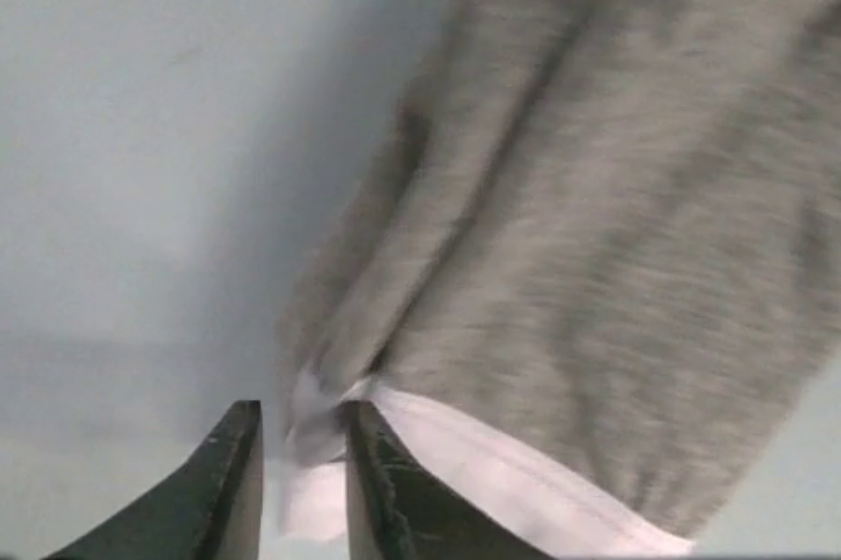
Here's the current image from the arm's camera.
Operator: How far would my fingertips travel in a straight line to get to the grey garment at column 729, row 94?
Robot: 9.1 cm
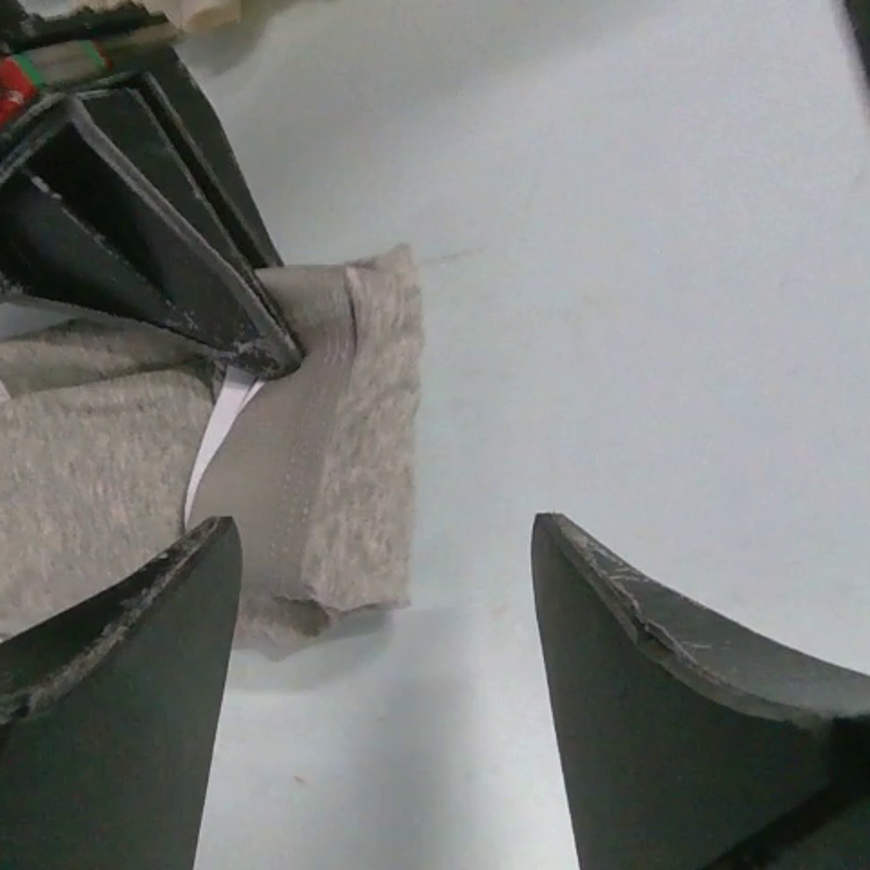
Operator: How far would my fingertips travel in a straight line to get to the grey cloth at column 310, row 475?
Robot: 5.0 cm
